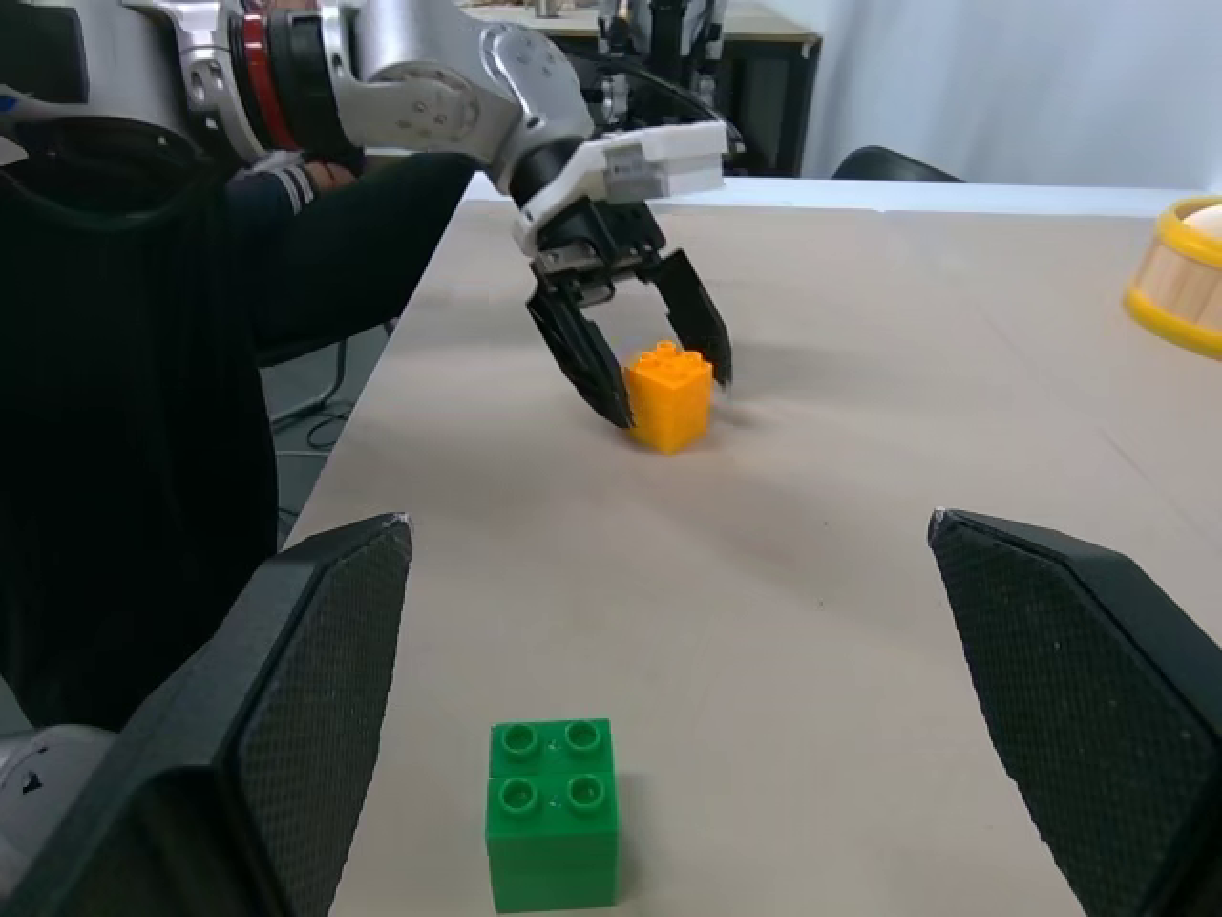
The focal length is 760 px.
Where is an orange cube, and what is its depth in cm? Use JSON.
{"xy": [669, 381], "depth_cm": 32.4}
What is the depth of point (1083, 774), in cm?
7.1
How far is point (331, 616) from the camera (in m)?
0.074
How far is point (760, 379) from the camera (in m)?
0.404
